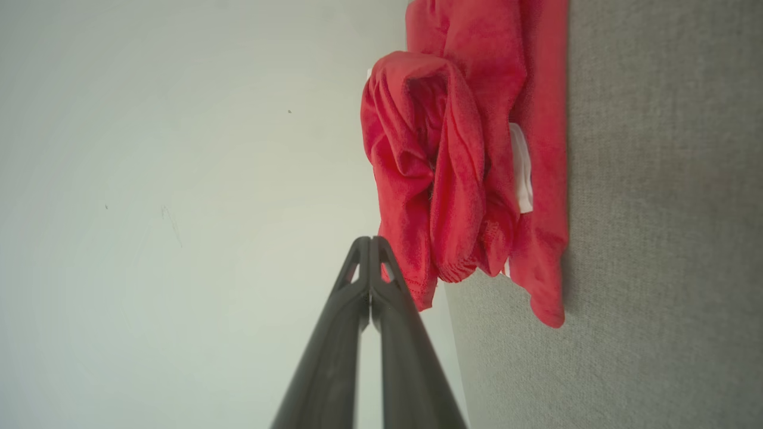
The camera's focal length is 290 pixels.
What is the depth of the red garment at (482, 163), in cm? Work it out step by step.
Real size ≈ 12.8 cm
Edges: (372, 163), (565, 163)
Size in the image = 565 − 372 = 193 px
Depth = focal length × real size / size in the image = 290 × 12.8 / 193 = 19.2 cm
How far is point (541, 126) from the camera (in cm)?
18.7
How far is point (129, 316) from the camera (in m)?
0.606
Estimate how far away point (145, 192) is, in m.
0.550
